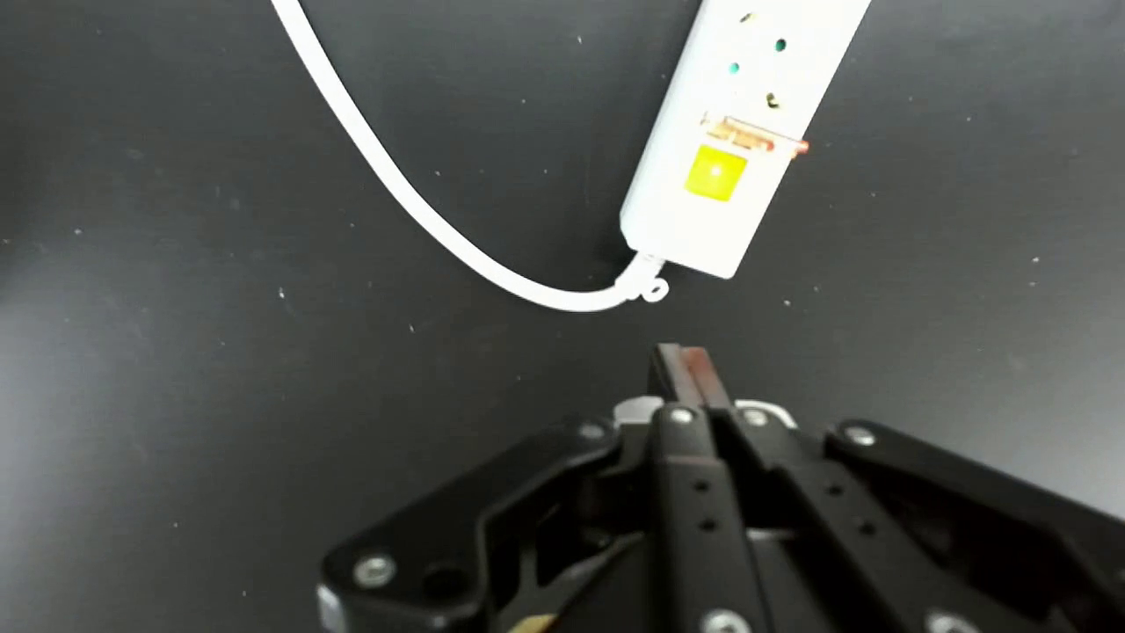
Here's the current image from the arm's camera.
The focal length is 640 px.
how wide would u say the lit yellow switch is
Report lengths in mm. No need to be exact. Use a full sentence.
Answer:
The width of the lit yellow switch is 20 millimetres.
What distance separates the lit yellow switch from the camera (mm)? No need to be exact. Use a full sentence.
Answer:
Along the camera's viewing axis, the lit yellow switch is 261 millimetres out.
please estimate depth for the white bar
Report lengths in mm. No need to be exact. Use a full sentence.
Answer:
In camera coordinates, the white bar has a depth of 271 millimetres.
